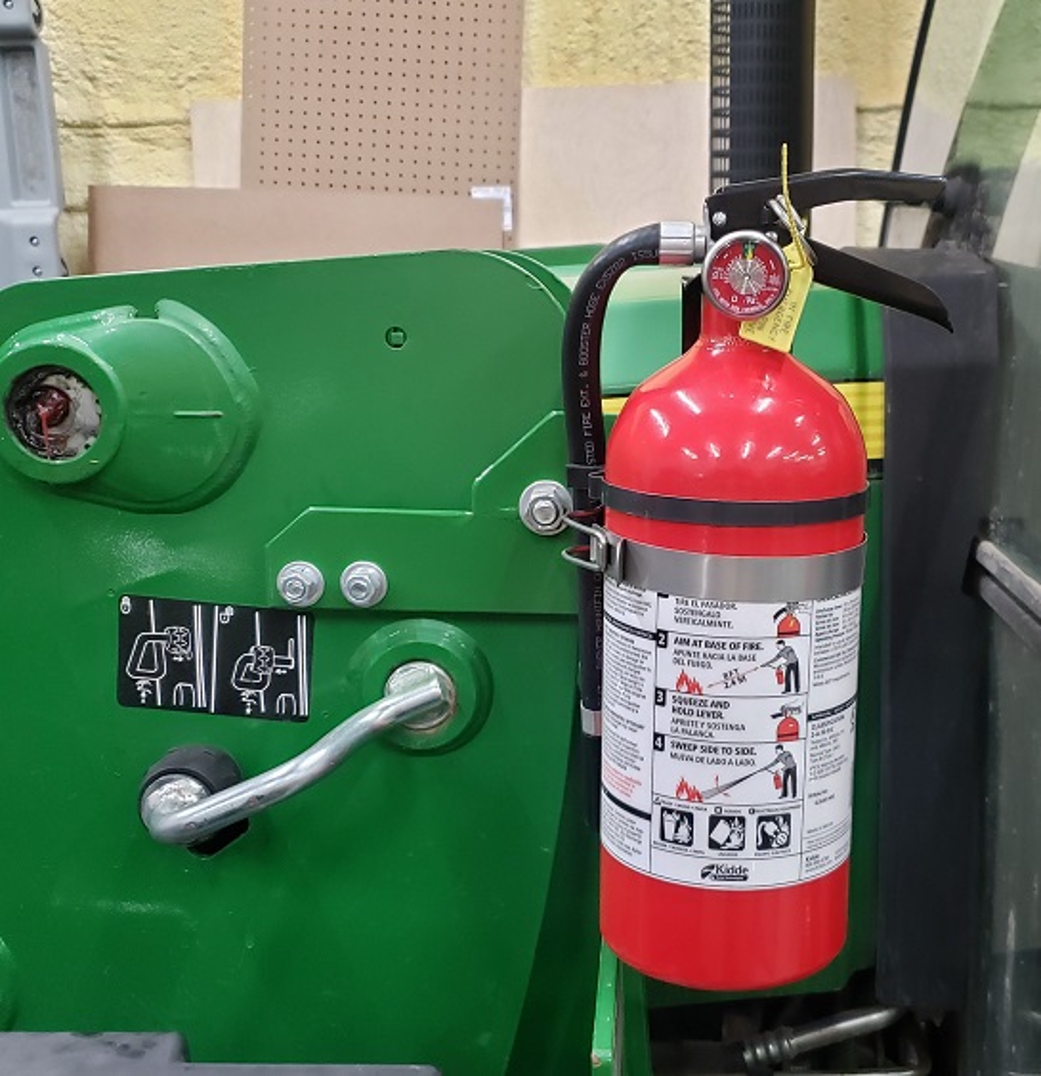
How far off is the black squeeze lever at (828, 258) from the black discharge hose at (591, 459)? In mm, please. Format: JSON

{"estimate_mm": 152}

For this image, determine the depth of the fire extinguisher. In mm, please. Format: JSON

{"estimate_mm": 715}

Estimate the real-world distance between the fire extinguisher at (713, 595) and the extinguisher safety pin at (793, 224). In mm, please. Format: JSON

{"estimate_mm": 178}

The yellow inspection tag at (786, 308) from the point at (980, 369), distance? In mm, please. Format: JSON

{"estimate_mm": 137}

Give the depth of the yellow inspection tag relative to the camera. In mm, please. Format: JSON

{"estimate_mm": 727}

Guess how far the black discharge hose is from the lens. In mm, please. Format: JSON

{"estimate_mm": 784}

